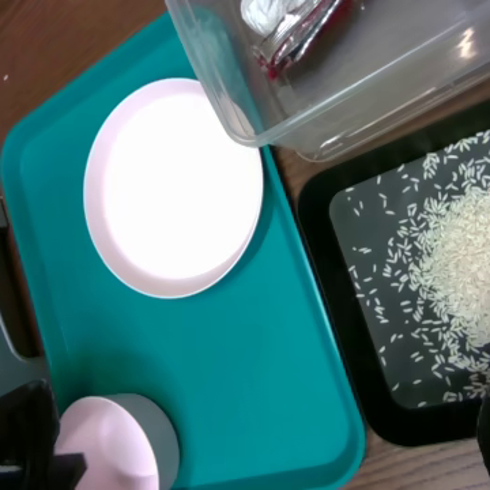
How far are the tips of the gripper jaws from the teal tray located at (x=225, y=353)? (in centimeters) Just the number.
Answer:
29
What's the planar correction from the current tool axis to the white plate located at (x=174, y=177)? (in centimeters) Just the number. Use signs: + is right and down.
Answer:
(-8, 4)
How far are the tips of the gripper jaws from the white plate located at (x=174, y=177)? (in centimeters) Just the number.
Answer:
32
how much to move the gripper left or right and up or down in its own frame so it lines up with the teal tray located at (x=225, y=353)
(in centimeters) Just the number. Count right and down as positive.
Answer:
(-4, 17)
